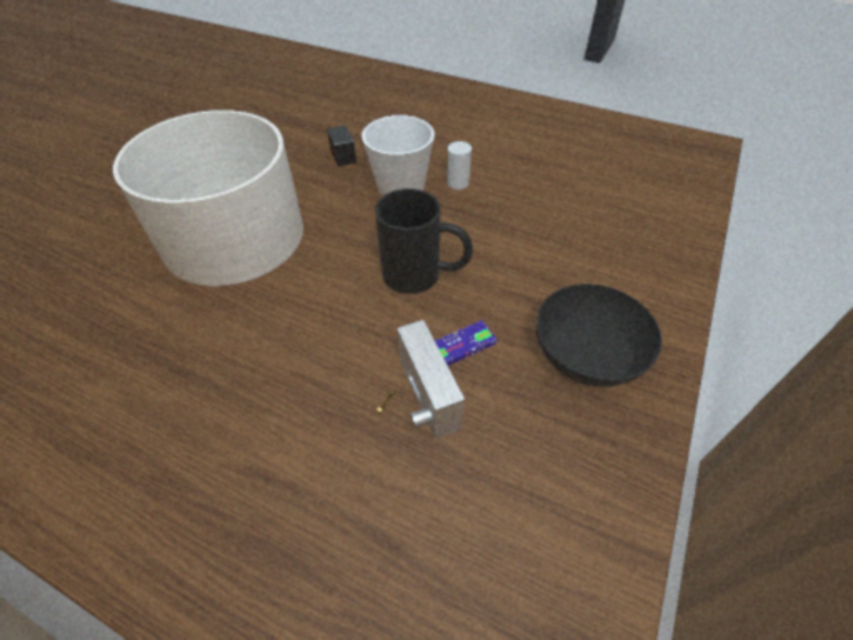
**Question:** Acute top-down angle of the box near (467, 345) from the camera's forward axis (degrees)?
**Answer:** 62 degrees

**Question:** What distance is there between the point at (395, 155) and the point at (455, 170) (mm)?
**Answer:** 96 millimetres

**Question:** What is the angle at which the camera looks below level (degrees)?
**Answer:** 51 degrees

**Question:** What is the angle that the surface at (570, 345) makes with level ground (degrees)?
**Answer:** 0 degrees

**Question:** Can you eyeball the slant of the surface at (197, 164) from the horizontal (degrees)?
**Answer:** 90 degrees

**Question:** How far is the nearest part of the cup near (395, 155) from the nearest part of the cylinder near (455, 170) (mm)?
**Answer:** 23 millimetres

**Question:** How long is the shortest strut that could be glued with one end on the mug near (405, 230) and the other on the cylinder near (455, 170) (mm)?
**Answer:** 136 millimetres

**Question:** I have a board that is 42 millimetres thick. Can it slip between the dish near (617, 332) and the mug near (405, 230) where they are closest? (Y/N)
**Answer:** Y

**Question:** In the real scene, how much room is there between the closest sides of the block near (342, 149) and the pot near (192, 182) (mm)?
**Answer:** 97 millimetres

